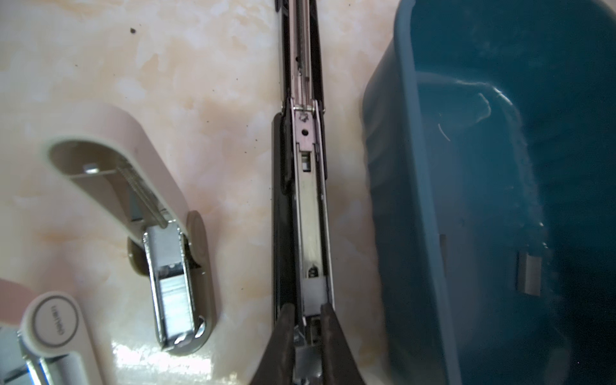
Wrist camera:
Q1. A helper must lay a rope straight from the camera to one object. Which requires the shortest rope, the staples at x=528, y=273 or the small beige plastic stapler at x=156, y=186? Answer in JSON.
A1. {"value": "the small beige plastic stapler"}

Q2. Moving straight at a fixed speed, which of the staples at x=528, y=273 or the small beige plastic stapler at x=156, y=186 would take the camera more seconds to touch? Answer in JSON.
A2. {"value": "the staples"}

Q3. Of the two ends of the x-interval covering the round badge at x=55, y=321 and the small beige plastic stapler at x=156, y=186, which, right or left, is set by the round badge at x=55, y=321? Answer in JSON.
A3. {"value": "left"}

Q4. Which way do you tap the round badge at x=55, y=321, right or left in this view, to close the gap between it and the small beige plastic stapler at x=156, y=186? Answer in JSON.
A4. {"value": "right"}

Q5. Suppose the photo is turned upside down. Does the staples at x=528, y=273 end up nearer the bottom than the small beige plastic stapler at x=156, y=186? Answer in JSON.
A5. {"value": "no"}

